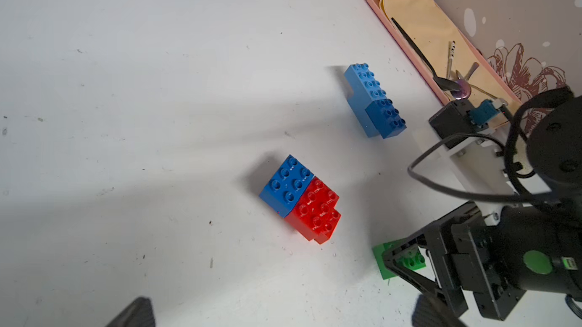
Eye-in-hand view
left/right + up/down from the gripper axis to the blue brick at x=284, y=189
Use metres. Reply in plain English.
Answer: Move the gripper 0.003 m right and 0.067 m down.
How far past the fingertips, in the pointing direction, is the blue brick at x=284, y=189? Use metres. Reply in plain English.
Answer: Roughly 0.160 m ahead of the tips.
